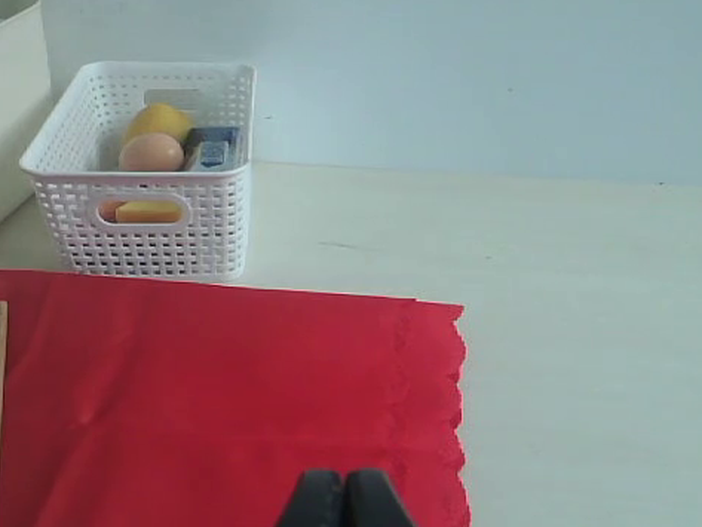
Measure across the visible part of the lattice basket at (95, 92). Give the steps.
Real size ≈ 14.6 cm
Edge pixels: (21, 164), (249, 173)
Apparent size = sqrt((249 - 21)^2 + (173 - 164)^2) = 228 px
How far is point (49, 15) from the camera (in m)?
0.629
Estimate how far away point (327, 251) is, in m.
0.565
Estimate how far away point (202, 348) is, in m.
0.453
